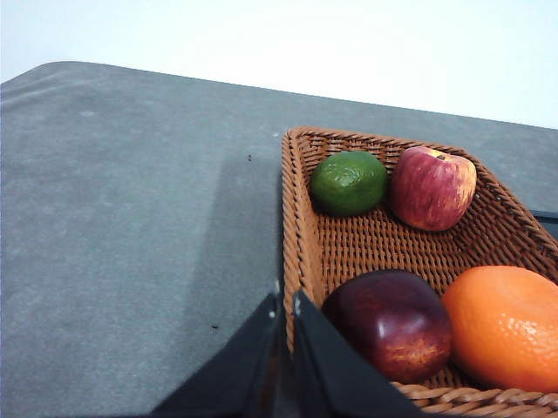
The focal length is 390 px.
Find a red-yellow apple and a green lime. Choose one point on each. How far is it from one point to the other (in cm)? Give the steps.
Red-yellow apple: at (432, 182), depth ≈ 32.9 cm
Green lime: at (350, 180), depth ≈ 33.6 cm
Gap in the image plane ≈ 6.8 cm
Depth gap = 33.6 - 32.9 = 0.7 cm
Straight-line distance = √(gap in the image plane² + depth gap²) = √(6.8² + 0.7²) = 6.8 cm
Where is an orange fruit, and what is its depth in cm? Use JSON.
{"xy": [502, 306], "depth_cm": 21.2}
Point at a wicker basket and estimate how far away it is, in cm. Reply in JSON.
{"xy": [328, 250], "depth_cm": 32.2}
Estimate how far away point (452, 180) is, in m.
0.328
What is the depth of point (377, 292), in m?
0.204
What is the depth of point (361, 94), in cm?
72.5
